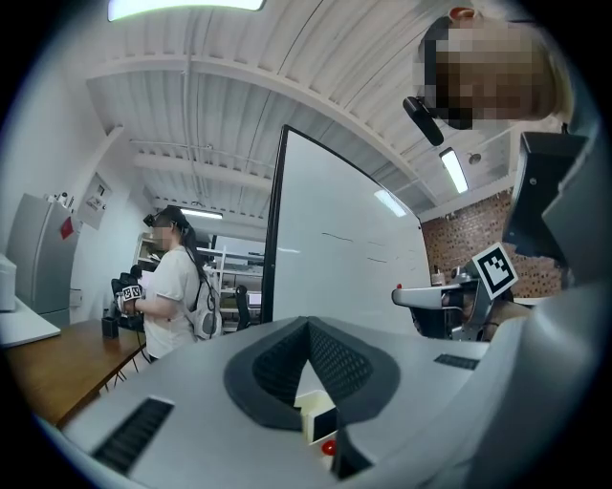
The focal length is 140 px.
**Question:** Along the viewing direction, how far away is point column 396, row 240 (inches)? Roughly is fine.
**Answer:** Roughly 28 inches from the viewpoint.

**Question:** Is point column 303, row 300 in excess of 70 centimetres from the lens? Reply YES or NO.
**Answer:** NO

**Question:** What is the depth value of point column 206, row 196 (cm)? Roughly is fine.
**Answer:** 303 centimetres from the camera.

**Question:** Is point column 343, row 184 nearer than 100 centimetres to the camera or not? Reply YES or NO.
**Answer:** YES

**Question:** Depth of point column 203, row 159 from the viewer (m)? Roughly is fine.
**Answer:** I'd say 2.00 metres.

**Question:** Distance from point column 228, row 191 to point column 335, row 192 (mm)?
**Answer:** That's roughly 3275 millimetres.

